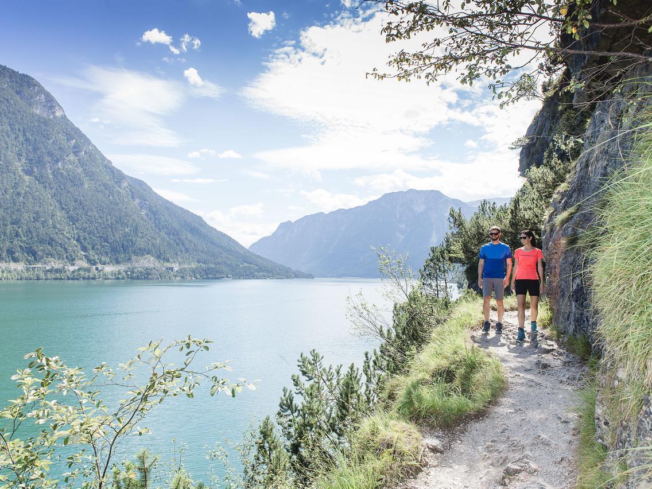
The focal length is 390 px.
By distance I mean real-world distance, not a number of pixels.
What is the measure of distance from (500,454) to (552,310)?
15.5 ft

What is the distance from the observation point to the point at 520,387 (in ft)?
20.9

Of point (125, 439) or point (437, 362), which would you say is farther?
point (125, 439)

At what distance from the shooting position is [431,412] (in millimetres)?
6177

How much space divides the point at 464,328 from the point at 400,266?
300 cm

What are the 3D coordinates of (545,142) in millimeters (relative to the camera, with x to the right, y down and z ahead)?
(13199, -6156, 23685)

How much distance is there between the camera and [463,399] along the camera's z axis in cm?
613

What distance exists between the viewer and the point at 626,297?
305 centimetres

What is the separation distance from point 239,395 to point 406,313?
18.6m

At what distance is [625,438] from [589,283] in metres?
3.21

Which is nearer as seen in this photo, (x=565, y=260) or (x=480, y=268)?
(x=565, y=260)

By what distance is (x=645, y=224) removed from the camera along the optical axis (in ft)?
9.94

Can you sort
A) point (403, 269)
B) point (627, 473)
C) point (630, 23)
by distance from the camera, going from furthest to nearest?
point (403, 269), point (630, 23), point (627, 473)

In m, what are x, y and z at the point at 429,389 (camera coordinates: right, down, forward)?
(1.76, 2.48, 6.67)

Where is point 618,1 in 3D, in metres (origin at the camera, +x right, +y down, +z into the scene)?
(3.79, -3.15, 5.13)

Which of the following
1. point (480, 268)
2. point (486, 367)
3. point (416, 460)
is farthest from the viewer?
point (480, 268)

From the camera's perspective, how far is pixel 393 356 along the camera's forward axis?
11511 mm

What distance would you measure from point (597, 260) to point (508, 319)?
6764mm

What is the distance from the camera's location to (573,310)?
23.1 feet

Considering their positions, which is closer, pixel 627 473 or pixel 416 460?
pixel 627 473

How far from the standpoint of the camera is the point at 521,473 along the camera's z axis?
4396 millimetres

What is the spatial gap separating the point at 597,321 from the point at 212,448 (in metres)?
18.8

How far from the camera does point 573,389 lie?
19.1 feet
